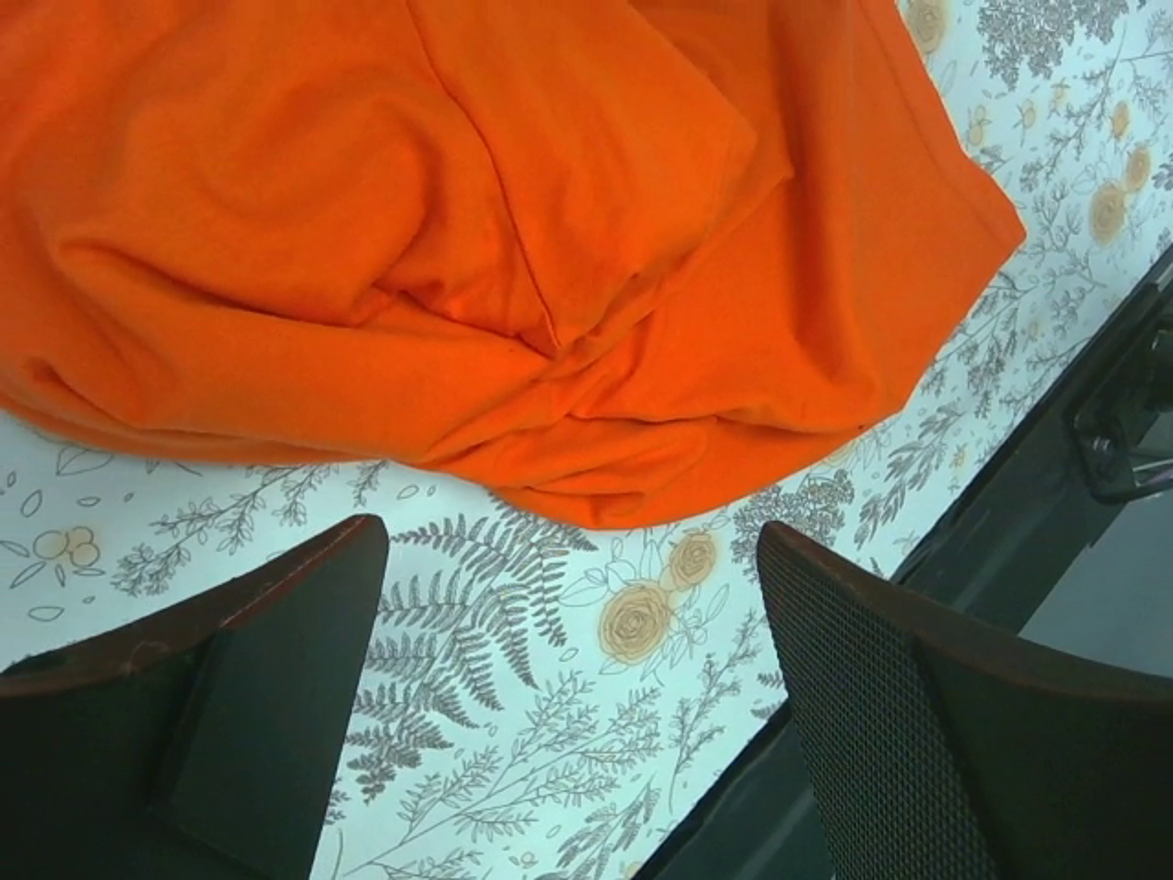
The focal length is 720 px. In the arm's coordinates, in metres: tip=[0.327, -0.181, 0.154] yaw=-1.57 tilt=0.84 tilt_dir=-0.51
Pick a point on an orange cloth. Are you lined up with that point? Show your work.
Orange cloth: at (605, 261)
Going straight down, the gripper lands at: (429, 458)
Gap right in the image ≈ 0.056 m
Gap up in the image ≈ 0.062 m
Image right, in the arm's axes = (cos(yaw), sin(yaw)) = (cos(-1.57), sin(-1.57)) = (0.001, -1.000)
Image up, in the arm's axes = (-sin(yaw), cos(yaw)) = (1.000, 0.001)
Move = gap right × image right + gap up × image up = 0.056 × (0.001, -1.000) + 0.062 × (1.000, 0.001) = (0.062, -0.056) m
Target = tip + move = (0.327, -0.181) + (0.062, -0.056) = (0.389, -0.237) m
Length of the move = √(0.062² + (-0.056)²) = 0.084 m
Lined up (within 0.02 m)? 0.084 ≥ 0.02, so no
